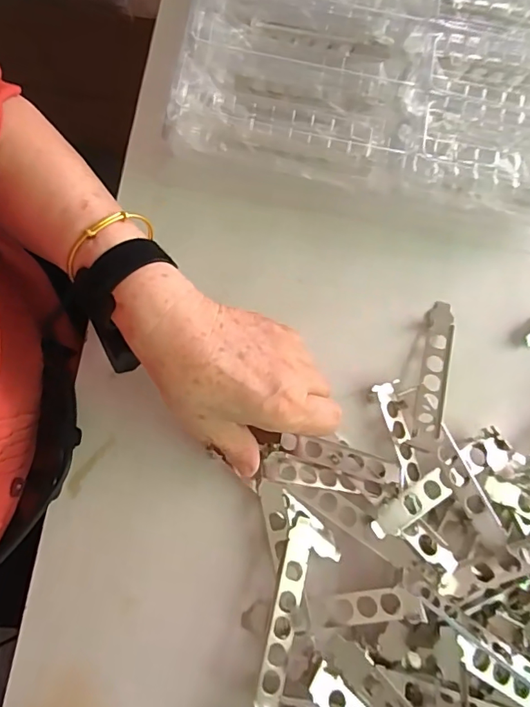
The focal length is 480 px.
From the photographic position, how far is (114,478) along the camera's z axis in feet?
1.193

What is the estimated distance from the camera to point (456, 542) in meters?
0.396

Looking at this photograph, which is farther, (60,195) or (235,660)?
(235,660)

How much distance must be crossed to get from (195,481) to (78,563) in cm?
9.9

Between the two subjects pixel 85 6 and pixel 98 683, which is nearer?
pixel 98 683

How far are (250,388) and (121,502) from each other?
0.154 meters

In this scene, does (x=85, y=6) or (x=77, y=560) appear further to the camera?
(x=85, y=6)

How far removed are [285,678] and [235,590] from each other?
0.058m

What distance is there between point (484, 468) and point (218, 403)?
0.218m

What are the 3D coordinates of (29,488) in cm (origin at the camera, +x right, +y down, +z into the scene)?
(-18.9, 10.2, 37.0)

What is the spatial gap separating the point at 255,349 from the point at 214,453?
0.111 m

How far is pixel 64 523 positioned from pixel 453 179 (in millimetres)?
381

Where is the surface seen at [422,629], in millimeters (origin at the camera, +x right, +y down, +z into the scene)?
(98, 178, 383)

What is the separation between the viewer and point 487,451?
399 mm

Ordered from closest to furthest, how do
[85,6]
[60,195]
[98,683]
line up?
[60,195] → [98,683] → [85,6]

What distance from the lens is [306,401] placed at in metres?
0.317

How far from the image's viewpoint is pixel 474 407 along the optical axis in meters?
0.416

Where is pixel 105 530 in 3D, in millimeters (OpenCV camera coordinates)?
(-121, 124, 359)

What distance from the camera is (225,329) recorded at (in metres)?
0.292

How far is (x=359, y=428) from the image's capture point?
0.398 m

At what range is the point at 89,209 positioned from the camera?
0.281 metres

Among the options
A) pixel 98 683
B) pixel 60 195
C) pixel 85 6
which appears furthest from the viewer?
pixel 85 6

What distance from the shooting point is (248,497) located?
14.80 inches
